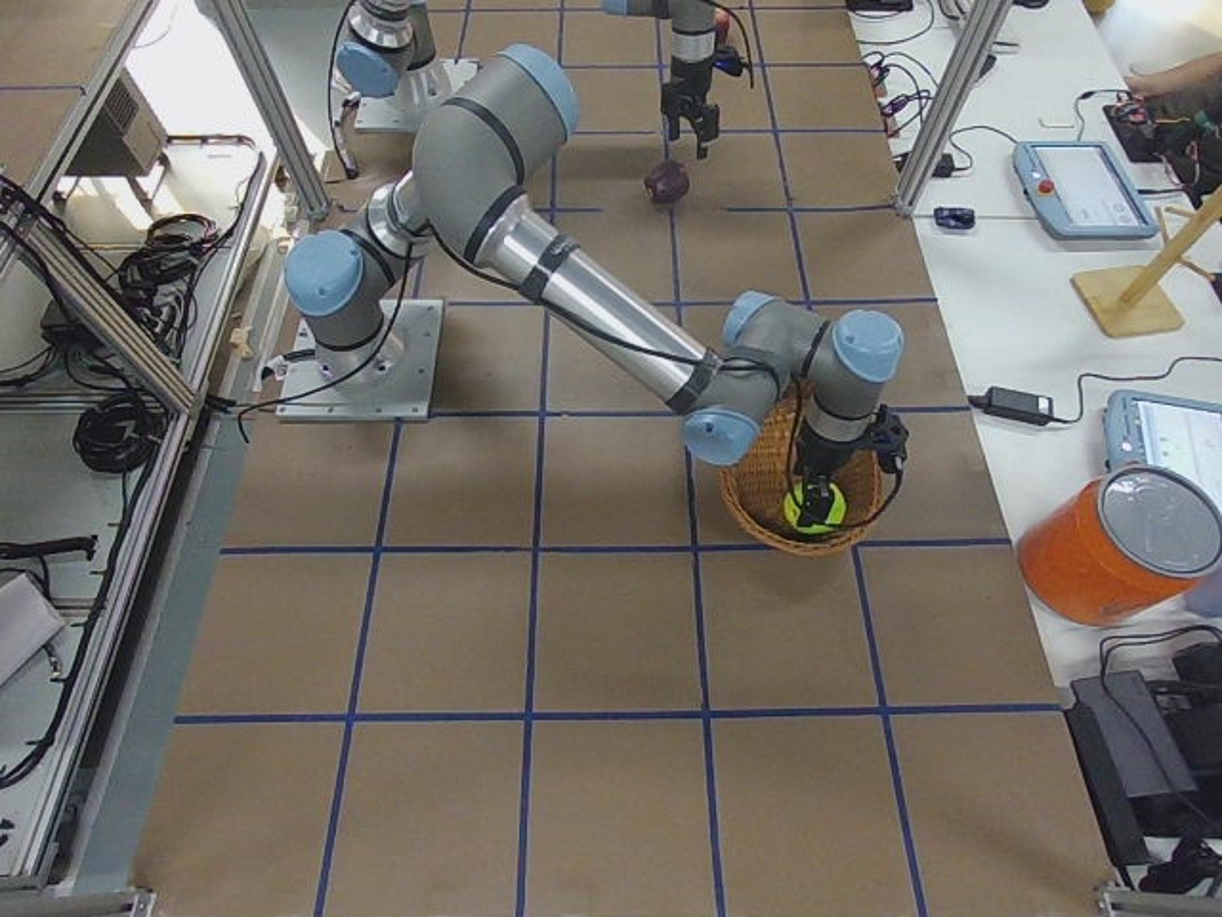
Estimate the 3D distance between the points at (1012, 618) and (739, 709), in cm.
41.9
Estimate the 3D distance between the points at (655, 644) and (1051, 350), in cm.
96.7
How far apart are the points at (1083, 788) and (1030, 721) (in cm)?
9.1
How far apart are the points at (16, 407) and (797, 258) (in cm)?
212.7
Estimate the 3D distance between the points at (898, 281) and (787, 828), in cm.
95.4
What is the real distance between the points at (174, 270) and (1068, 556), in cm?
245.8
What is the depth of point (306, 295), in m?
1.020
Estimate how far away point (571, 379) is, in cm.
121.7
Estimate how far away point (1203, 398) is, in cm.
127.0
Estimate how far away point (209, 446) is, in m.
2.084
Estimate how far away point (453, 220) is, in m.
0.714
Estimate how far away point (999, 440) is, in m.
1.240
